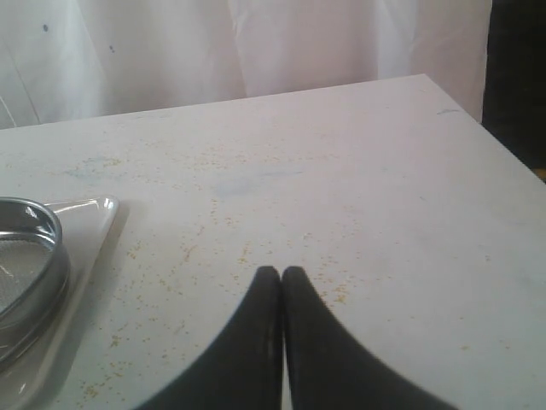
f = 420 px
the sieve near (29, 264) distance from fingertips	35.5cm
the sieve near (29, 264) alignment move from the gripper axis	left by 22.3cm, down by 12.9cm
